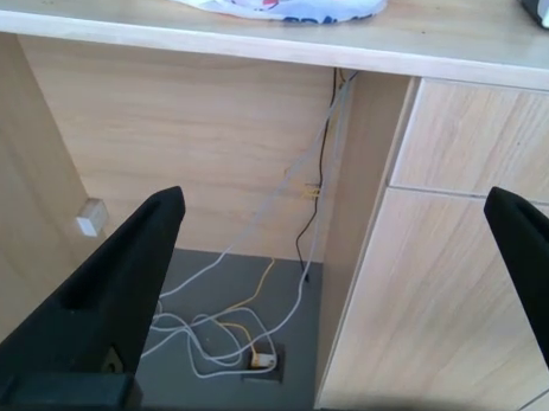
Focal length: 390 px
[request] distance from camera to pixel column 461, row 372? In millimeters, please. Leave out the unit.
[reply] 733
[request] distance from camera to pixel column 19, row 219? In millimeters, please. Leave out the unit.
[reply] 1010
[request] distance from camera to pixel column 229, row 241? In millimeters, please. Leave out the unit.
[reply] 1342
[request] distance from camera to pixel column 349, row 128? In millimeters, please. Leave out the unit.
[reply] 859
